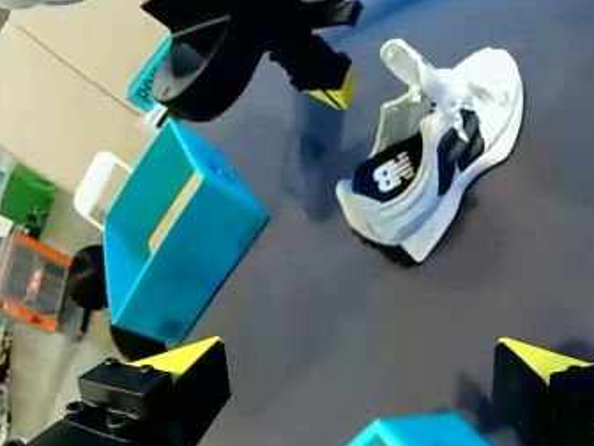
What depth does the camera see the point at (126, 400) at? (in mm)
70 millimeters
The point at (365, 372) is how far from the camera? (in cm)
38.9 centimeters
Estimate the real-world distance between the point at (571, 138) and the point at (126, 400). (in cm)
44.0 centimeters
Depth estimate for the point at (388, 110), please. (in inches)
14.7 inches
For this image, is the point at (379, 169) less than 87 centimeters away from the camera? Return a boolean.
true
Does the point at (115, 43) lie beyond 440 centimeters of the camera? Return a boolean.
false
